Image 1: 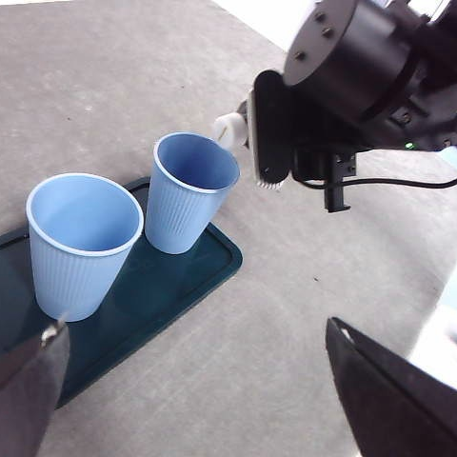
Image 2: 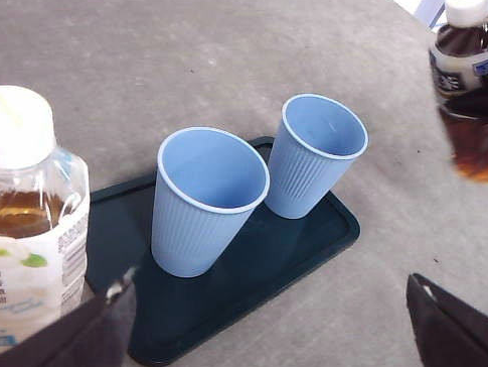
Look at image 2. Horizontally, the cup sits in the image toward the right.
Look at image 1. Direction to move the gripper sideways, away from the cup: right.
